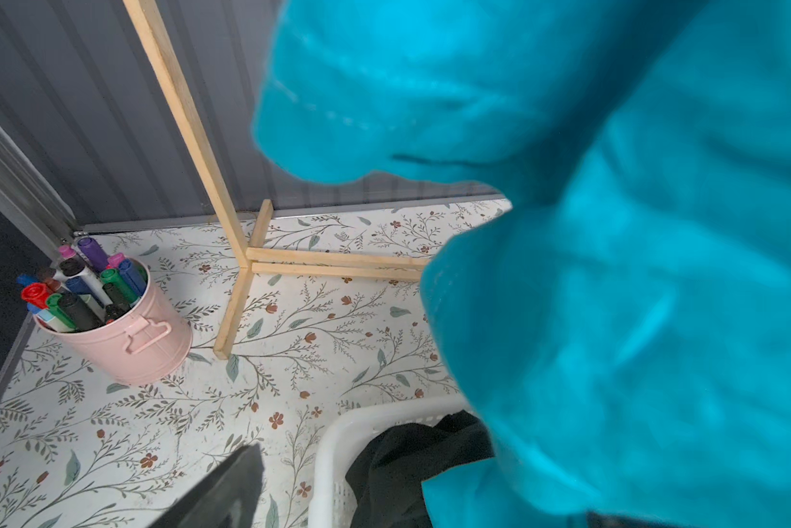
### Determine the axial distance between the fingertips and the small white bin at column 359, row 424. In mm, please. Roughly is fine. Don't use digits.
One hundred forty-three millimetres

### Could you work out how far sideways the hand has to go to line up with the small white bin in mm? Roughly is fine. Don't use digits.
Left by fifty-one millimetres

